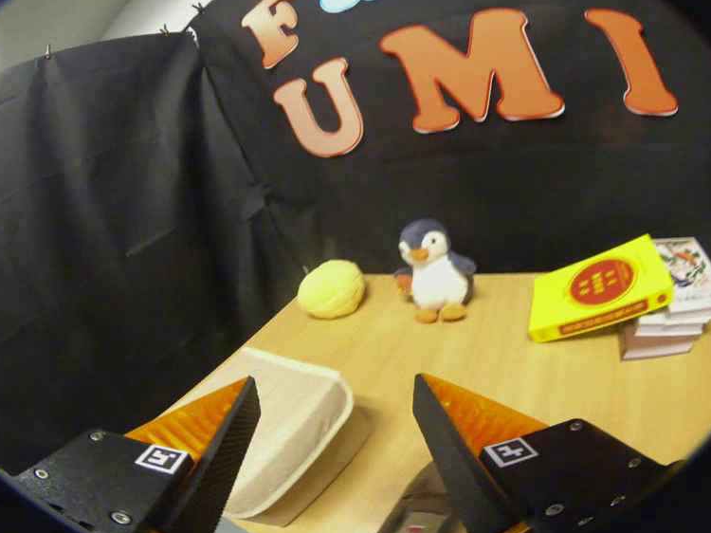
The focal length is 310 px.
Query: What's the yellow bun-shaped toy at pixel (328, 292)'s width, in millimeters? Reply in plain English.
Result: The true width of the yellow bun-shaped toy at pixel (328, 292) is 161 millimeters.
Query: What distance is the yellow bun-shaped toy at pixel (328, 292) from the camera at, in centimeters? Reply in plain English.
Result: The depth of the yellow bun-shaped toy at pixel (328, 292) is 73.2 centimeters.
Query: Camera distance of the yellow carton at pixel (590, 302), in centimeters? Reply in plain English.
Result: The yellow carton at pixel (590, 302) is at a depth of 39.1 centimeters.
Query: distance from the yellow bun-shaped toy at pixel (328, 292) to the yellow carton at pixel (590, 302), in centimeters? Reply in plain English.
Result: The Euclidean distance from the yellow bun-shaped toy at pixel (328, 292) to the yellow carton at pixel (590, 302) measures 56.3 centimeters.
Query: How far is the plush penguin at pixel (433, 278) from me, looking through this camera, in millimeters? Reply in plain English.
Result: The distance between the lens and the plush penguin at pixel (433, 278) is 630 millimeters.
